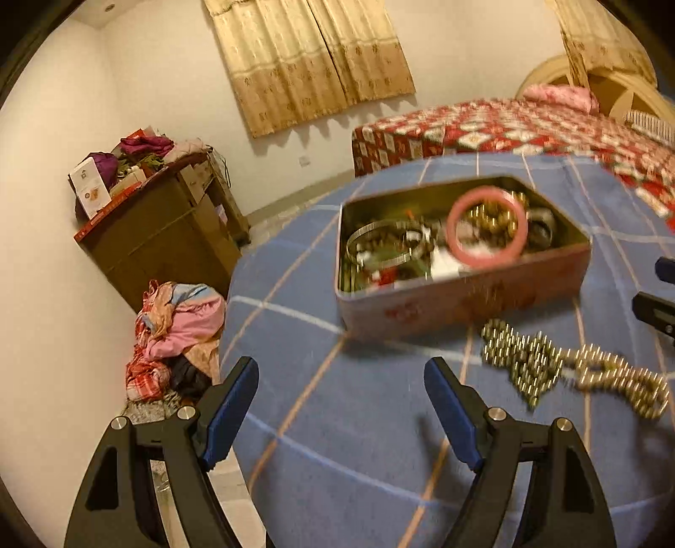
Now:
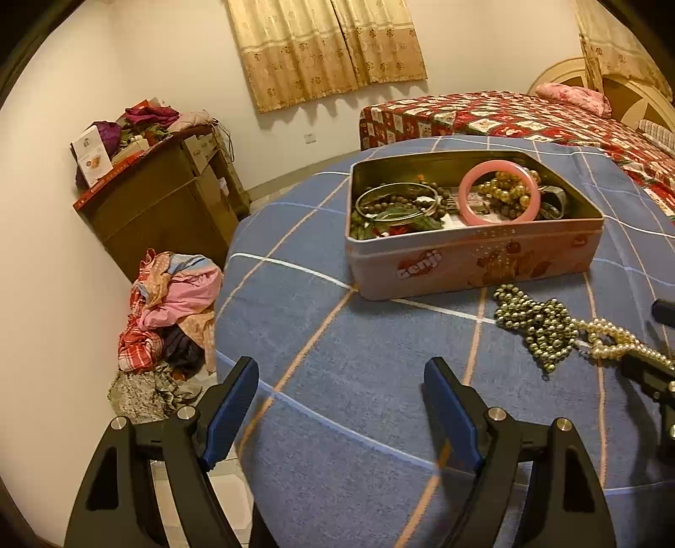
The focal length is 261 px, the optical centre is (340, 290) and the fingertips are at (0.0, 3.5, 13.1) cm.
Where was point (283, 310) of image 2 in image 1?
[281, 357]
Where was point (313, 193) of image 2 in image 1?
[306, 231]
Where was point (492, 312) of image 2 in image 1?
[478, 349]
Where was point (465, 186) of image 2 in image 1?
[453, 218]
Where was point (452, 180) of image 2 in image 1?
[441, 209]
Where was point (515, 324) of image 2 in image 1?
[501, 361]
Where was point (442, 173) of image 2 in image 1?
[430, 203]
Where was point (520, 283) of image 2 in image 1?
[507, 316]
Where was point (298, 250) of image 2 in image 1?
[293, 294]
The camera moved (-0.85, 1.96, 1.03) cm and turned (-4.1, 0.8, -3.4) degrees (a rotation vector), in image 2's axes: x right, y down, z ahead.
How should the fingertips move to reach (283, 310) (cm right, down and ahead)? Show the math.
Match in image 1: (281, 357)
Lens distortion: too large to triangulate
Estimated depth: about 17.6 cm
Right of the camera = (x - centre x) * depth / focal length = (283 - 340) * 17.6 / 261 = -3.8 cm
Down from the camera = (y - centre y) * depth / focal length = (310 - 290) * 17.6 / 261 = 1.3 cm
From the fingertips = (right, down, depth) - fingertips = (-3.8, 1.3, 17.6) - (0.0, 3.5, 13.1) = (-3.8, -2.2, 4.5) cm
Between the fingers? no
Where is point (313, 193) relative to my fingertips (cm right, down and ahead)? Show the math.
Match in image 1: (306, 231)
Lens distortion: too large to triangulate
Estimated depth: about 30.9 cm
Right of the camera: about -3.3 cm
Down from the camera: about -12.1 cm
From the fingertips = (right, down, depth) - fingertips = (-3.3, -12.1, 30.9) - (0.0, 3.5, 13.1) = (-3.3, -15.6, 17.8) cm
Between the fingers? no
